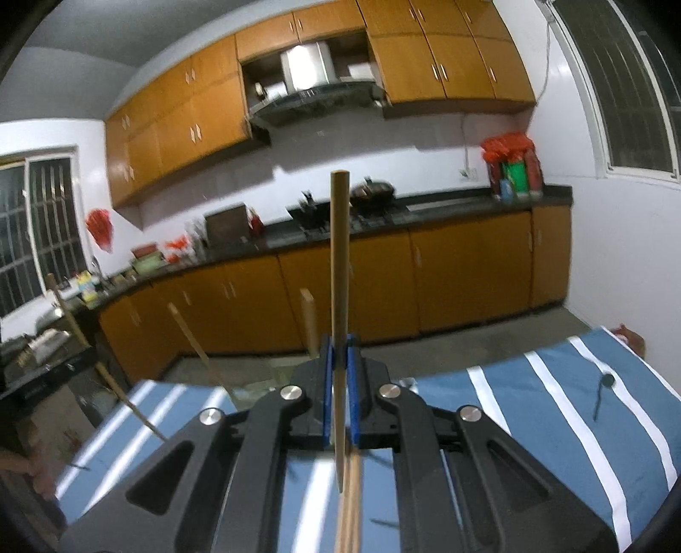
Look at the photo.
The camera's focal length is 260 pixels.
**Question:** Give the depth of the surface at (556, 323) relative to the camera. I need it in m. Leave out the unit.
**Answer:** 1.286

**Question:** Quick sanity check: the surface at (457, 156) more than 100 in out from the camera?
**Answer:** no

